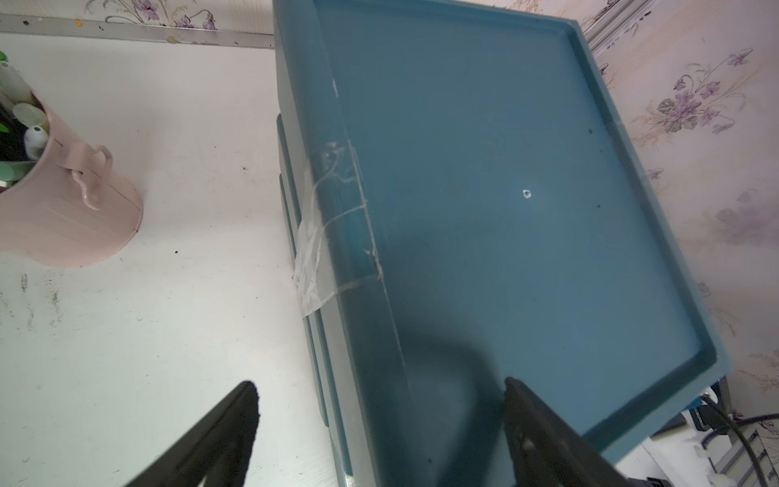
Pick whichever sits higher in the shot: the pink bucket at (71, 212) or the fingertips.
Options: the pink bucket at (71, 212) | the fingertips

the pink bucket at (71, 212)

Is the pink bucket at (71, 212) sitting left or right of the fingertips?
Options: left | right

left

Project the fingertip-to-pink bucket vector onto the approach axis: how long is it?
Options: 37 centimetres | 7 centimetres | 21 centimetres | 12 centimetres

12 centimetres

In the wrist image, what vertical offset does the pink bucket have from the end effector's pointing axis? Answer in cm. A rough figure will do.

up by 2 centimetres

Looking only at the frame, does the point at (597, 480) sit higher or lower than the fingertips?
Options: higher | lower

lower

